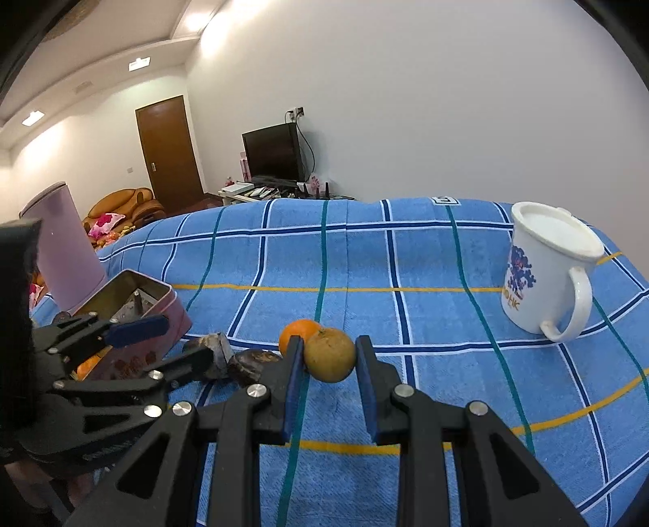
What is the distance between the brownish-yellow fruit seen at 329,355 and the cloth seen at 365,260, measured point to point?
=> 18.1 centimeters
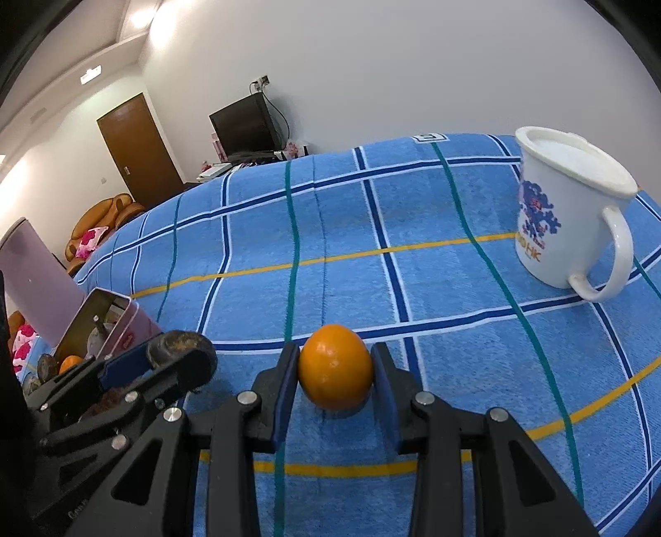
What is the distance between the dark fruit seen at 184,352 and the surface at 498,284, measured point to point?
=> 19.9 centimeters
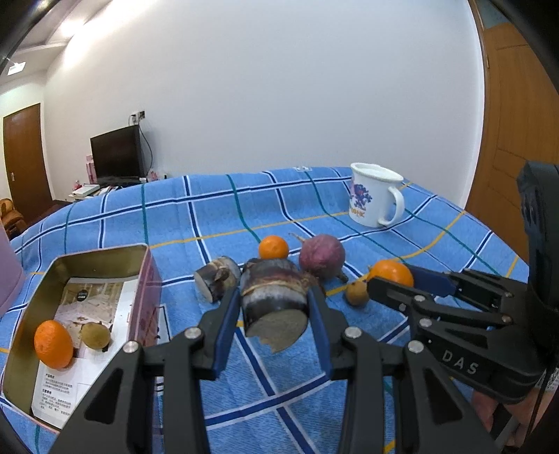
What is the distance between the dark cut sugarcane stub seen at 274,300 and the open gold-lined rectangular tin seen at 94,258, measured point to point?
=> 22.4 centimeters
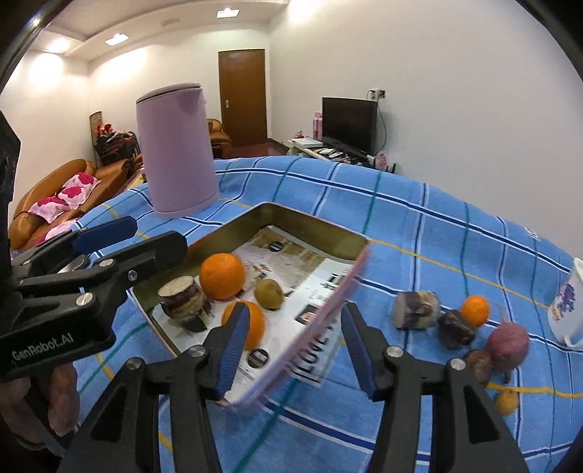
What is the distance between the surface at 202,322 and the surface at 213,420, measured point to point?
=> 8.9 centimeters
